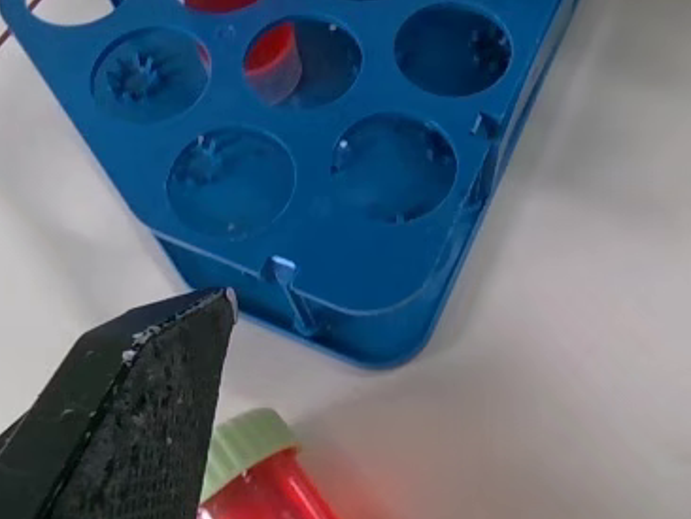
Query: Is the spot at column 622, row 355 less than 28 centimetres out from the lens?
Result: Yes
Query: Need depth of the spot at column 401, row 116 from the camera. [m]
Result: 0.173 metres
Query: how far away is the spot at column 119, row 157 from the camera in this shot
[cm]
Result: 17.5 centimetres
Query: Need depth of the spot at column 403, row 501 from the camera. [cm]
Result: 18.6 centimetres
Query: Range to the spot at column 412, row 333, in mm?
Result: 197 millimetres
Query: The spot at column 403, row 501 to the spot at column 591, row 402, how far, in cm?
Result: 5.5 centimetres
